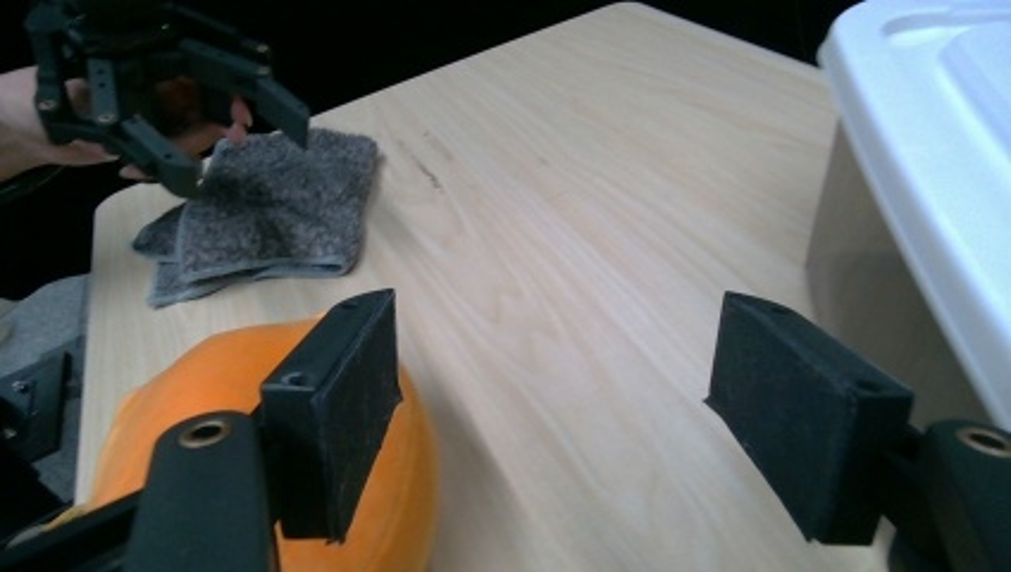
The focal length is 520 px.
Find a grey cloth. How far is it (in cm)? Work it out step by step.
Location: (273, 225)
Edges: (141, 233), (369, 193)
Apparent span = √((369 − 141)² + (233 − 193)²) = 231 px
Physical span ≈ 16.3 cm
Distance from the camera = focal length × physical span ÷ apparent span = 520 × 16.3 ÷ 231 = 36.7 cm
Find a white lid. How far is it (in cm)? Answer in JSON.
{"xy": [914, 56], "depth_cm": 19.5}
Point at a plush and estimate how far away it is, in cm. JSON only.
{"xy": [213, 380], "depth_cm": 17.1}
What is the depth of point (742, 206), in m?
0.342
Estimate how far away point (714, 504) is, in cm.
21.8
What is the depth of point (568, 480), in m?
0.234
